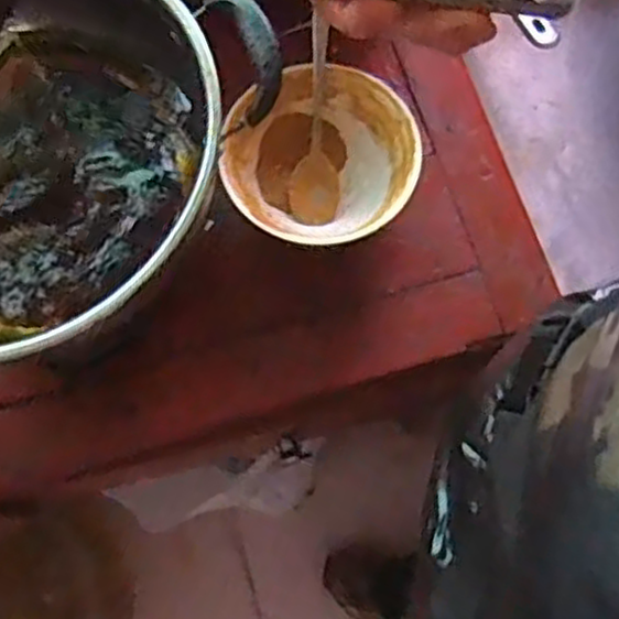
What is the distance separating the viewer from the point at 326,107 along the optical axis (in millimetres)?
582

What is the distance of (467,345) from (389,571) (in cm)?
87.3

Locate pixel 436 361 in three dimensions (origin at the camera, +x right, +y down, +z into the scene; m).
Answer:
(0.087, 0.033, 0.563)

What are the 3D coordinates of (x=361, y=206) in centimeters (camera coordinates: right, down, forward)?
(3.7, -7.5, 57.0)

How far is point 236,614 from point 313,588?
0.127 meters

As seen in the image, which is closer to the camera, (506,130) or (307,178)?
(307,178)

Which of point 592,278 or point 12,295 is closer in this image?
point 12,295

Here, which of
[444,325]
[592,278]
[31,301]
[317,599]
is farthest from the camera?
[317,599]

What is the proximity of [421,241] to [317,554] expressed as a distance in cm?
89.2

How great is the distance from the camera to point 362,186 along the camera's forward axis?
575 mm

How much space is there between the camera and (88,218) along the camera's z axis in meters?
0.491

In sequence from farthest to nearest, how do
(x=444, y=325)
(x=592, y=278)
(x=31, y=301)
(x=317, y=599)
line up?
1. (x=317, y=599)
2. (x=592, y=278)
3. (x=444, y=325)
4. (x=31, y=301)

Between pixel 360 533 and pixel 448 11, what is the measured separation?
1.150 metres

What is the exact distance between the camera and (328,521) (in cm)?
135.3

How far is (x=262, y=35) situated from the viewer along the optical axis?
0.427 m

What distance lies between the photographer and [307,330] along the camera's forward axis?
585 millimetres

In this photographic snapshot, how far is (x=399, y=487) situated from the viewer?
4.442ft

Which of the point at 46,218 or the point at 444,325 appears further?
the point at 444,325

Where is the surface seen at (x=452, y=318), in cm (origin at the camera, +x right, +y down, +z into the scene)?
(9.9, 0.4, 56.6)

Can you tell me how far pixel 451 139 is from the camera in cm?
60.4

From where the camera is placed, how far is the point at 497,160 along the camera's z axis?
0.609 meters

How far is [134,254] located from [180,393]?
0.141 meters

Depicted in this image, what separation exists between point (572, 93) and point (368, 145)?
0.405 metres
